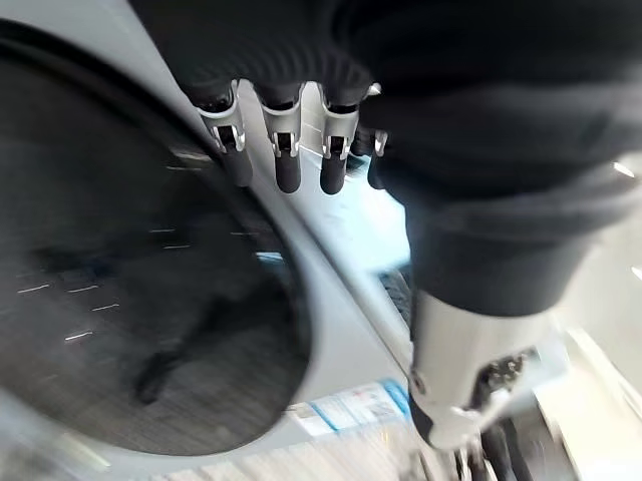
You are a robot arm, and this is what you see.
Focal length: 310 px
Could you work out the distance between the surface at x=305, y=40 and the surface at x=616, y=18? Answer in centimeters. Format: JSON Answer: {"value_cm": 4.9}
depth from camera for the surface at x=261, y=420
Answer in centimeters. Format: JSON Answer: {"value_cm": 36.4}
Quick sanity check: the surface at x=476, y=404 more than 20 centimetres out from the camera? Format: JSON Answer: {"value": false}
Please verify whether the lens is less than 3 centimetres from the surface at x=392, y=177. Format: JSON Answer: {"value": false}
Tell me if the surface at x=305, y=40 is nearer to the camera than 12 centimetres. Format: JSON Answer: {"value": true}
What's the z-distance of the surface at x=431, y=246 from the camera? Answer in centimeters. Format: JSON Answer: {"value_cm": 7.0}
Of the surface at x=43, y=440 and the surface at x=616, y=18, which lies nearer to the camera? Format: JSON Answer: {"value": "surface at x=616, y=18"}
